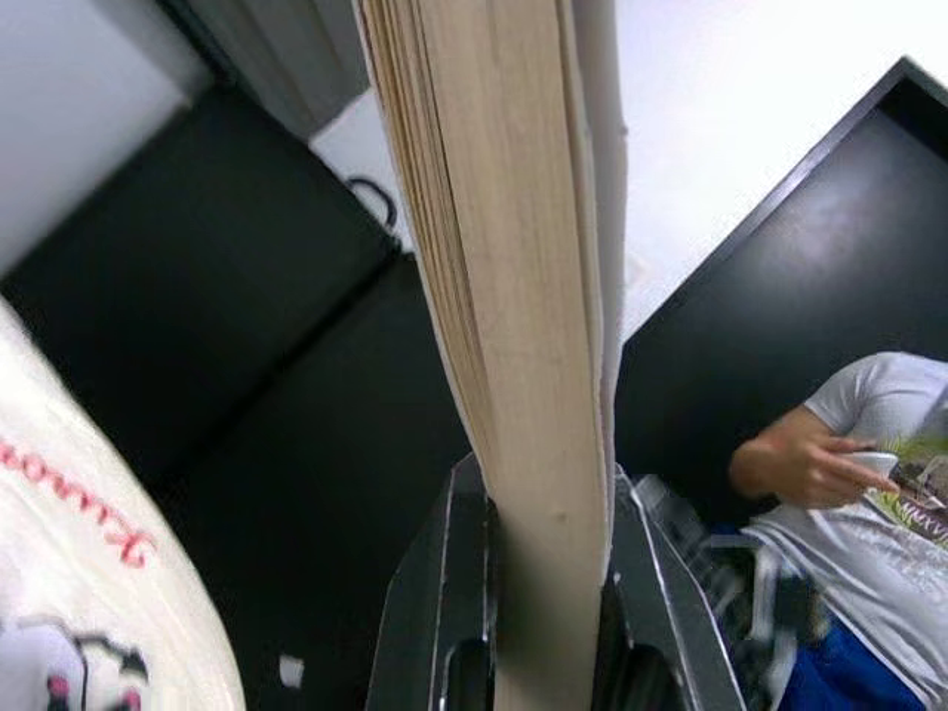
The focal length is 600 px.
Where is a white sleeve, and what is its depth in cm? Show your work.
Location: (837, 403)
Edge pixels: (822, 422), (890, 354)
Apparent span = √((890 − 822)² + (422 − 354)²) = 96 px
Actual span ≈ 14.7 cm
Depth = focal length × actual span / apparent span = 600 × 14.7 / 96 = 91.9 cm
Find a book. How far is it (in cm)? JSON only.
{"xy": [498, 92], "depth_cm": 6.2}
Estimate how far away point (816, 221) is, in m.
1.067
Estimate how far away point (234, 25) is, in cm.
99.3
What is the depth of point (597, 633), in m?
0.074
